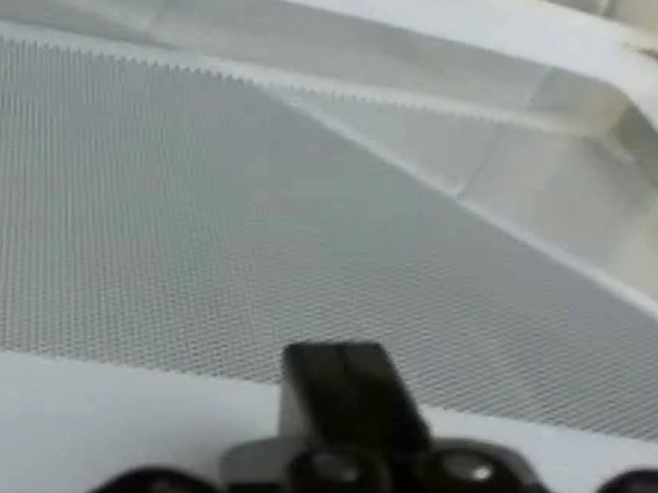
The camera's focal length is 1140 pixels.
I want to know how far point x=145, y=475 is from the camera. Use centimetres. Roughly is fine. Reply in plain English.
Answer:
Measured from the camera, point x=145, y=475 is 12 centimetres away.
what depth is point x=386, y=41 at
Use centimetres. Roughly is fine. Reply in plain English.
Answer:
From where the picture was taken, point x=386, y=41 is about 35 centimetres away.
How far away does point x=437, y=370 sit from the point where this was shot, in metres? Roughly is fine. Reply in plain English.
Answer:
Along the camera's viewing axis, point x=437, y=370 is 0.25 metres out.
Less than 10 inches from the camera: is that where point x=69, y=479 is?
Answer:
yes
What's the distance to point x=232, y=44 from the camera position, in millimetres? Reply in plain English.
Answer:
Along the camera's viewing axis, point x=232, y=44 is 337 millimetres out.
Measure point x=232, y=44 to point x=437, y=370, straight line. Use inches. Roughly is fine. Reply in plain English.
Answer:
The segment joining point x=232, y=44 and point x=437, y=370 has a length of 5 inches.
